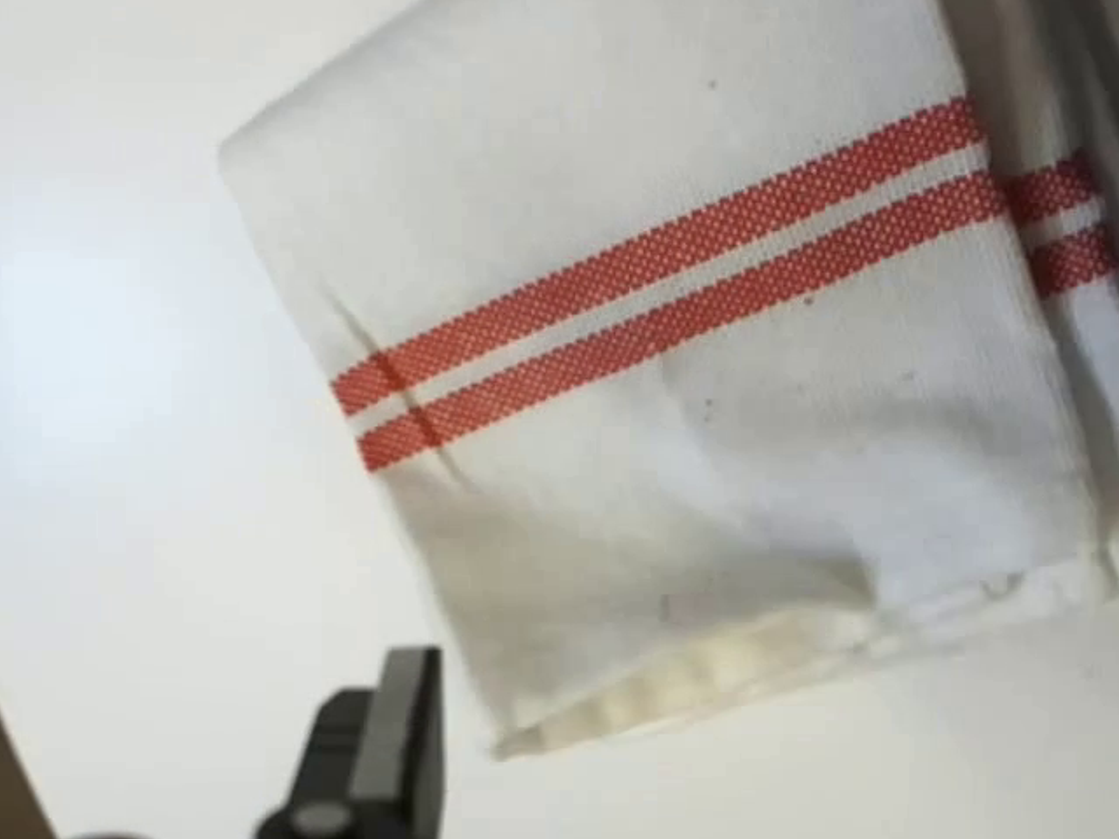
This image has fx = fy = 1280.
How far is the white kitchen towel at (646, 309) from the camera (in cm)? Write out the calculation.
Real size ≈ 16.0 cm
Opposite edges: (337, 395), (1095, 186)
Size in the image = sqrt((1095 - 337)^2 + (395 - 186)^2) = 786 px
Distance from the camera = focal length * real size / size in the image = 1280 * 16.0 / 786 = 26.1 cm
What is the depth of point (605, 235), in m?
0.259
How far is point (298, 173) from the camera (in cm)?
26.8
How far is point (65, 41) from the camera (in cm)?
29.9
